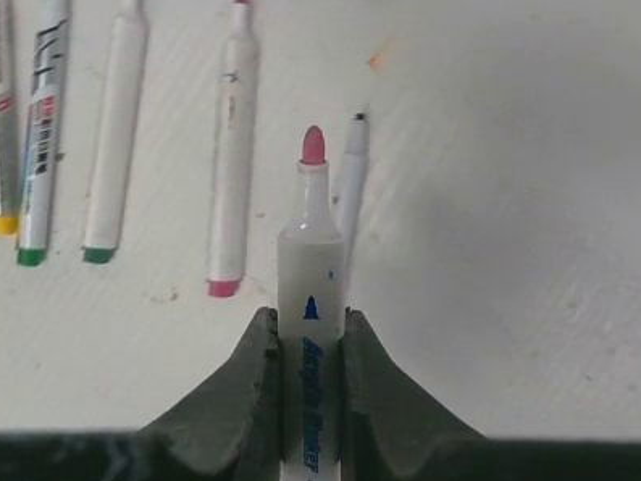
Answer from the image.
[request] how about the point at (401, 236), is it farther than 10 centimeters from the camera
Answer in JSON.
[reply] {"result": true}
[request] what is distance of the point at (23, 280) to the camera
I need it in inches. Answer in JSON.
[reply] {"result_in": 10.2}
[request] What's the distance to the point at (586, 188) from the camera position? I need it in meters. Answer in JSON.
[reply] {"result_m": 0.209}
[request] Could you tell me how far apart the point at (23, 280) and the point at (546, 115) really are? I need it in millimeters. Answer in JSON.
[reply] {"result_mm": 212}
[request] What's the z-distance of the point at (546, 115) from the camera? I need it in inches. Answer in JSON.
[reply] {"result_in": 8.2}
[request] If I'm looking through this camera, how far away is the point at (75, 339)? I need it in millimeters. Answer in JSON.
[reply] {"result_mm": 255}
